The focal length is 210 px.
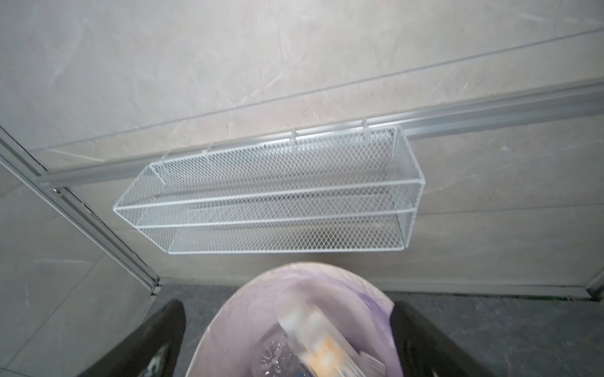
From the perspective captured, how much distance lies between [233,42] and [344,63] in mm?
149

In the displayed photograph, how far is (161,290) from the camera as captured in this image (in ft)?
2.31

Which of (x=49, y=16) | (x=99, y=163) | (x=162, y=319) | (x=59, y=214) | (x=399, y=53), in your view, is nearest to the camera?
(x=162, y=319)

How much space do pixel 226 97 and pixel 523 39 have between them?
37.2 cm

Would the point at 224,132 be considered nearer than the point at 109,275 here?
Yes

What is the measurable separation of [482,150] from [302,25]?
313 millimetres

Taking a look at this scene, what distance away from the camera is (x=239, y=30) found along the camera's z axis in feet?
0.89

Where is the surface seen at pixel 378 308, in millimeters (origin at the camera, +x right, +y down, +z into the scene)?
(114, 142, 266)

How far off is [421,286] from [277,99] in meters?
0.54

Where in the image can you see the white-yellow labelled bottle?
(313, 339)

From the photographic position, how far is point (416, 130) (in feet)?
0.97

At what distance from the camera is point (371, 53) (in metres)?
0.27

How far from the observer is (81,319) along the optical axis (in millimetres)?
568

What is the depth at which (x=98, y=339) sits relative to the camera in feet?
1.97

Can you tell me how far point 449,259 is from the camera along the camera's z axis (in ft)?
1.56

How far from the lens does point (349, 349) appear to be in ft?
1.10

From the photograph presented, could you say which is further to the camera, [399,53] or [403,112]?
[403,112]

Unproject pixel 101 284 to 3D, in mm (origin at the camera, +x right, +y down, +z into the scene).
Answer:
(-547, 263, 618)
